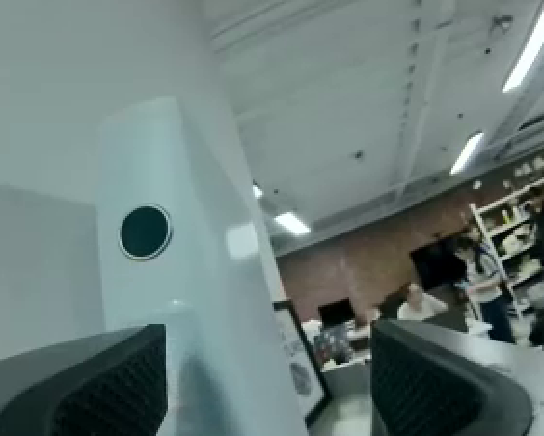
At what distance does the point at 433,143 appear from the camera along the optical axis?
368.6 cm

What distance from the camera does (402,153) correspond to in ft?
11.925

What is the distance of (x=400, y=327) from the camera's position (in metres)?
0.079

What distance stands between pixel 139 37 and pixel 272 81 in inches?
64.78

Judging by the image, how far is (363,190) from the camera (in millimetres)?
4548

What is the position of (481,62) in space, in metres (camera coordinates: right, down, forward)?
(2.077, -1.466, 2.264)

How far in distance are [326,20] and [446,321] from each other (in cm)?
247.3

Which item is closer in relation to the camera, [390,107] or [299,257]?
[390,107]

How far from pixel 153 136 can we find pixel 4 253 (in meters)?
0.121

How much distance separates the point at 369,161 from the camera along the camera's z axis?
360.7 centimetres

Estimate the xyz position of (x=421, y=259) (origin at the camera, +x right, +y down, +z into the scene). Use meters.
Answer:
(2.480, 0.727, 4.596)

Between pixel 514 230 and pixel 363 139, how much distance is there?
326.2 centimetres

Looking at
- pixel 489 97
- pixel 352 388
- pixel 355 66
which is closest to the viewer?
pixel 352 388

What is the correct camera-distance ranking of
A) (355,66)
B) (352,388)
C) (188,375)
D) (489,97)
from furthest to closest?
(489,97)
(355,66)
(352,388)
(188,375)

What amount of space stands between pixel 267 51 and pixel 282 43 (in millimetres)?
109

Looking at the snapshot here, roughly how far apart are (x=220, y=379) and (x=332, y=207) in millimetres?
4776

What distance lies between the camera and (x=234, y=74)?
1.743 metres

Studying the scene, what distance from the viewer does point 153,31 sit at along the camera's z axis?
0.479m

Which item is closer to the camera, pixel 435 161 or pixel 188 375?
pixel 188 375

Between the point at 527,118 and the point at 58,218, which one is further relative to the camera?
the point at 527,118

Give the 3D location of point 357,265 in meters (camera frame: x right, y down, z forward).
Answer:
(1.401, 0.788, 4.703)

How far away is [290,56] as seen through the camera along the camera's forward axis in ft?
5.706

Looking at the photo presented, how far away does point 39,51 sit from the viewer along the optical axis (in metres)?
0.201
